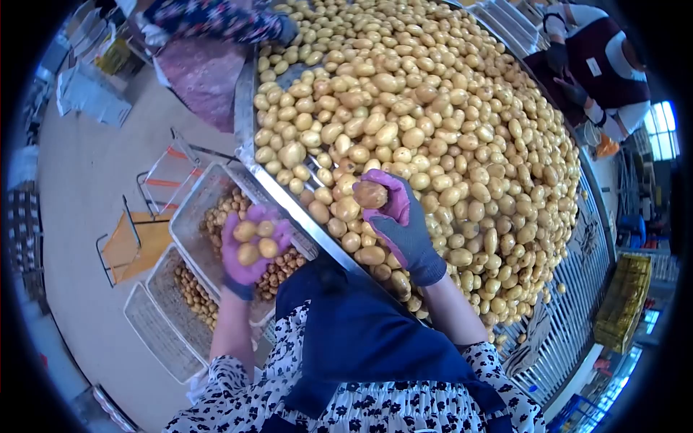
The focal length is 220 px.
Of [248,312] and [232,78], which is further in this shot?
[232,78]

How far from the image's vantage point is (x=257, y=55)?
1.621 feet

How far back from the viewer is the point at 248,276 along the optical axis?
36.6cm

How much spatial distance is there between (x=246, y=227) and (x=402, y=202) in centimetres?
25.3

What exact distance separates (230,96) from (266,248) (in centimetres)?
43.2

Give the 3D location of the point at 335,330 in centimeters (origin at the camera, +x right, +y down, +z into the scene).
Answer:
(-1.2, 12.9, 21.4)

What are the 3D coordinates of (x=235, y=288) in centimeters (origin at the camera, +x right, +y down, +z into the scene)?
(-20.1, 14.1, 35.0)

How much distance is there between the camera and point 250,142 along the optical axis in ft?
1.500

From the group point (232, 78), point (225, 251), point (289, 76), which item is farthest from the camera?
point (289, 76)

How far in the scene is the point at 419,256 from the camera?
278 millimetres

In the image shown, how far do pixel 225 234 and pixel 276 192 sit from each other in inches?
6.05

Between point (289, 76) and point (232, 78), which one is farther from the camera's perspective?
point (289, 76)

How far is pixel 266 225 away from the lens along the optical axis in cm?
37.8

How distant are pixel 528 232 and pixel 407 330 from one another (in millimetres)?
358

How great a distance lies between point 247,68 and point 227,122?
21.4 centimetres

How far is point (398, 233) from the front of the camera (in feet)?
0.879

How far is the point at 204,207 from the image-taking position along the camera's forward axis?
825 millimetres

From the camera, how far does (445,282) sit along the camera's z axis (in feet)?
0.931

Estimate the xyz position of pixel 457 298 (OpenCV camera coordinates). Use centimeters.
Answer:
(16.4, 13.1, 28.3)

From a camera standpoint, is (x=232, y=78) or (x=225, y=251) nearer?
(x=225, y=251)

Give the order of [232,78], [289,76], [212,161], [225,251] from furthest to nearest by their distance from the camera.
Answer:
[212,161], [289,76], [232,78], [225,251]

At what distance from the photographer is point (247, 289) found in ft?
1.210

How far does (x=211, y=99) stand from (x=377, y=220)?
0.539 m
